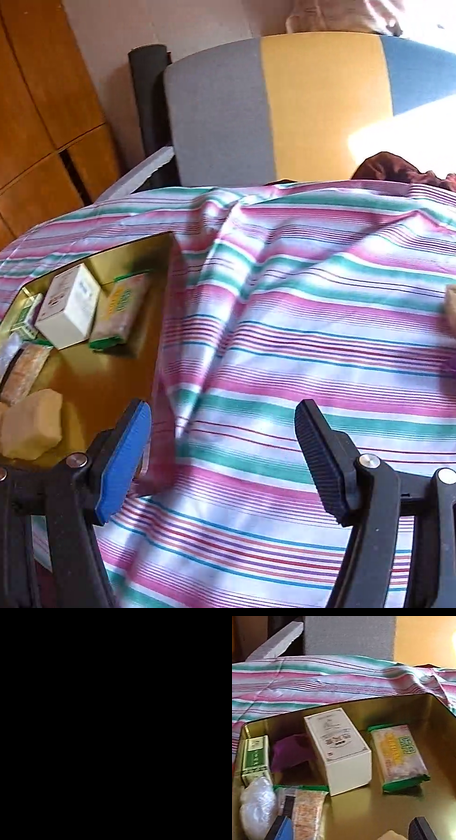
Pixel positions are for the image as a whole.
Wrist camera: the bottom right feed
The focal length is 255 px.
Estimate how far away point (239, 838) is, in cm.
21.3
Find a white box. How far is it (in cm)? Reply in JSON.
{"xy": [338, 750], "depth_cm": 27.2}
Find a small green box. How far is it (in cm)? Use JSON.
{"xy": [256, 760], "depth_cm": 29.3}
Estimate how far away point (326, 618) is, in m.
0.926
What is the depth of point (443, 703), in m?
0.333
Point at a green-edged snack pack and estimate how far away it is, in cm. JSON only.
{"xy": [398, 756], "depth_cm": 30.8}
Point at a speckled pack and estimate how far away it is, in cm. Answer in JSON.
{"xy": [306, 829], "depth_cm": 22.9}
